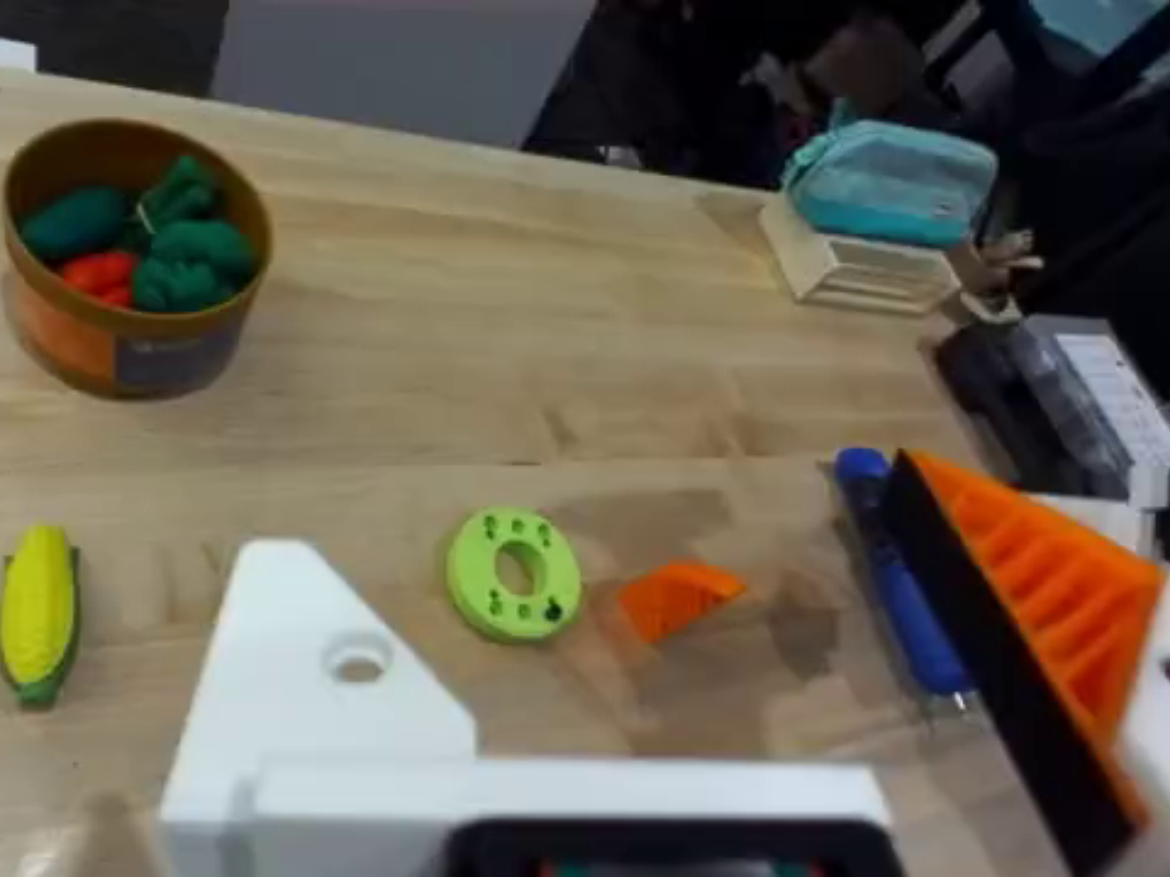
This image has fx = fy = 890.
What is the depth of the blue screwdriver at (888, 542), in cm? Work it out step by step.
Actual size ≈ 20.2 cm
Endpoints: (852, 449), (947, 695)
Size in pixels = √((947 - 852)² + (695 - 449)²) = 264 px
Distance from the camera = focal length × actual size / size in pixels = 890 × 20.2 / 264 = 68.1 cm
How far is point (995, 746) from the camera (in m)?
0.682
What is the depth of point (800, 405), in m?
0.793
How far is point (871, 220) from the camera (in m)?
0.858
